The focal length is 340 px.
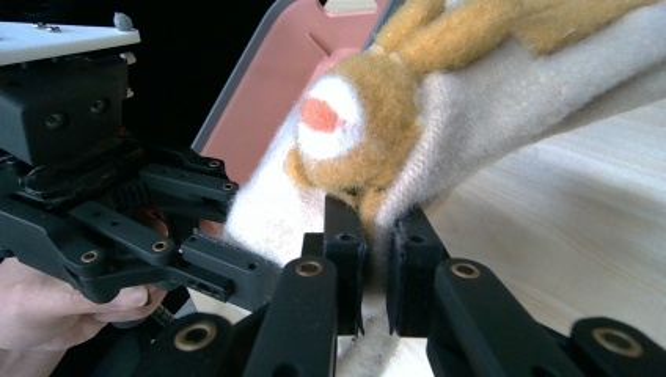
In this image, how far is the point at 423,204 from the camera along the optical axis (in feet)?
0.306

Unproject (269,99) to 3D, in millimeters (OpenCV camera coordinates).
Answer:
(-75, -106, 408)

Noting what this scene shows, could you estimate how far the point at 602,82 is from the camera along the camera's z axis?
3.26 inches

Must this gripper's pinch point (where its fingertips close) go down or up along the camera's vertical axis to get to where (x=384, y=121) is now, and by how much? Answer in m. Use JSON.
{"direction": "up", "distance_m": 0.024}

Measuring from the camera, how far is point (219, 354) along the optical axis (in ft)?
0.156

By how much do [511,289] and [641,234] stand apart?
0.235ft

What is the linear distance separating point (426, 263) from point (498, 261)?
6.76 inches

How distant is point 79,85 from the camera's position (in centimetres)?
14.8

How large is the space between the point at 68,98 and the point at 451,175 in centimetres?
15.7

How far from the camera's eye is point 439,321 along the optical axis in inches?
2.69

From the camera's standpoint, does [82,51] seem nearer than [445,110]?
No

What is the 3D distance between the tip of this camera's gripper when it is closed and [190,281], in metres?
0.072

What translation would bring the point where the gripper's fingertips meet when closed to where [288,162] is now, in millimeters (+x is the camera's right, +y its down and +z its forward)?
(-24, -15, 2)

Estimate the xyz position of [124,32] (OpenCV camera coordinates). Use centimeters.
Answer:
(-9.5, -7.1, 15.5)

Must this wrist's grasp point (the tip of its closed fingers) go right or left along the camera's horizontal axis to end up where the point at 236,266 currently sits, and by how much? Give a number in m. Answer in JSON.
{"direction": "left", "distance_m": 0.040}

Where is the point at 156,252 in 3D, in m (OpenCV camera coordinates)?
(-0.064, 0.023, 0.123)

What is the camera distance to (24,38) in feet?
0.461

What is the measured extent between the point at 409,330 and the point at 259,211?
72 millimetres

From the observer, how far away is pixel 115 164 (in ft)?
0.514

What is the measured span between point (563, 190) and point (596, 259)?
44mm

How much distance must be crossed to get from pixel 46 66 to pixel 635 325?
0.298 meters

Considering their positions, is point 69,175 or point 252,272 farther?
point 69,175

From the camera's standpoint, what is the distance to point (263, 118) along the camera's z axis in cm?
41.1

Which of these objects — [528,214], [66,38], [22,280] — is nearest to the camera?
[66,38]

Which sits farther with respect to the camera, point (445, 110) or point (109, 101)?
point (109, 101)

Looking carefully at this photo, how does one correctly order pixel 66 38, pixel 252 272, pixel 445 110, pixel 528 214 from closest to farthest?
pixel 445 110
pixel 252 272
pixel 66 38
pixel 528 214

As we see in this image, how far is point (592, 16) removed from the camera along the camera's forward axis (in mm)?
82
